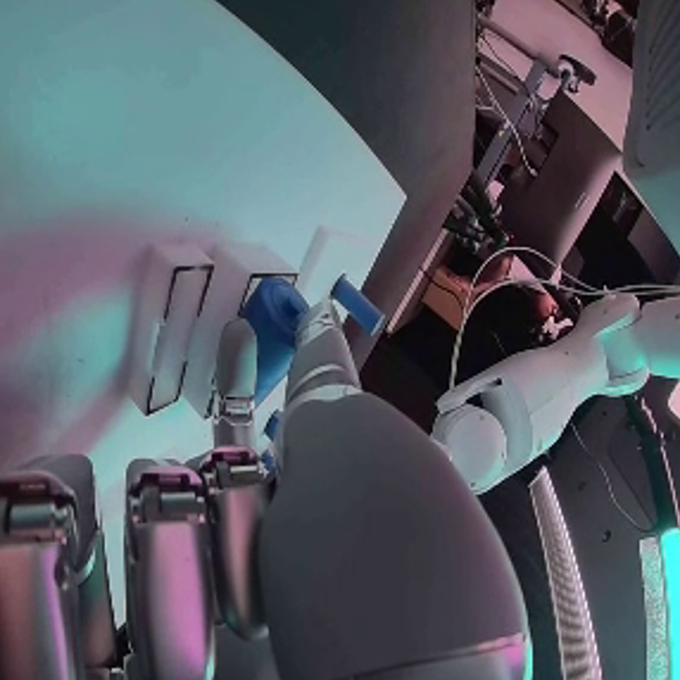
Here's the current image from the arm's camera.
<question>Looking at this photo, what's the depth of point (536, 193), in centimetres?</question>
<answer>119.9 cm</answer>
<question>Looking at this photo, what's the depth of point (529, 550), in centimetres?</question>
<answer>198.0 cm</answer>
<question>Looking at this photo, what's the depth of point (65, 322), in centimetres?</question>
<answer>7.2 cm</answer>
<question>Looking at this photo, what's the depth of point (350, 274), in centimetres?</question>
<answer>27.2 cm</answer>
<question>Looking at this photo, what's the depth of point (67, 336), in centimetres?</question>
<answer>7.4 cm</answer>
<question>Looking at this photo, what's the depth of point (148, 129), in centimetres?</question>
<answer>7.2 cm</answer>
